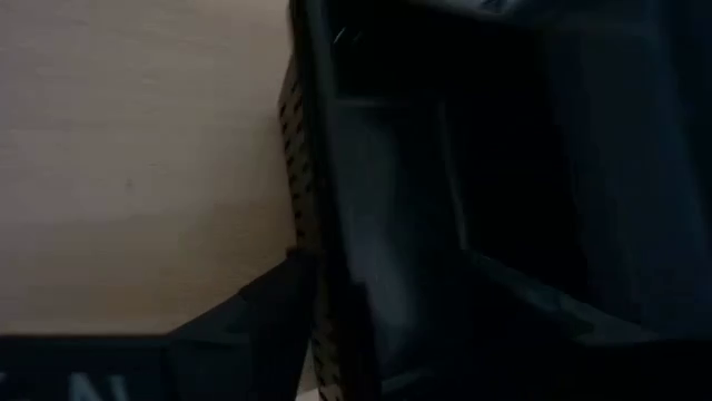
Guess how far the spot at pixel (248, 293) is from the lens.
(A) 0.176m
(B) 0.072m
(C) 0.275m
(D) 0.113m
(B) 0.072m
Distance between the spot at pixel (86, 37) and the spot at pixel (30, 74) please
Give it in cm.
2.0cm
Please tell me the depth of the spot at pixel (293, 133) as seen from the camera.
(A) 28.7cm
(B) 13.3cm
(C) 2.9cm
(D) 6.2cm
(B) 13.3cm
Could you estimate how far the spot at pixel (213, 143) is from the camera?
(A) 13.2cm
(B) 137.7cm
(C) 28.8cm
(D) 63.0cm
(A) 13.2cm
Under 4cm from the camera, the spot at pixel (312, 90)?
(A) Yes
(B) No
(B) No
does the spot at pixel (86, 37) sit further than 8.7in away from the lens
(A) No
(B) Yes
(A) No
